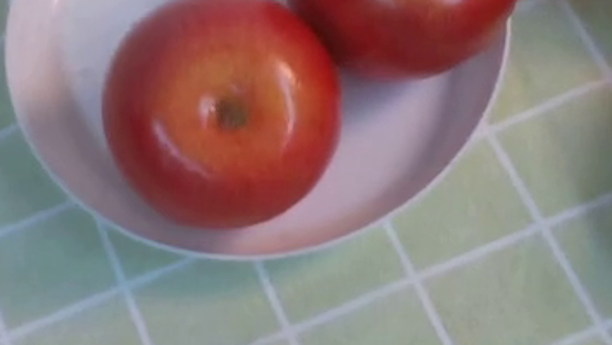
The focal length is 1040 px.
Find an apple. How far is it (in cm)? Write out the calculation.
Location: (219, 85)
Opposite edges: (102, 107), (338, 107)
Size in the image = 338 - 102 = 236 px
Real size ≈ 7.5 cm
Depth = focal length * real size / size in the image = 1040 * 7.5 / 236 = 33.1 cm
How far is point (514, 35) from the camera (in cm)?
38.9
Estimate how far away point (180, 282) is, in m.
0.38
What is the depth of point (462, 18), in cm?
32.9
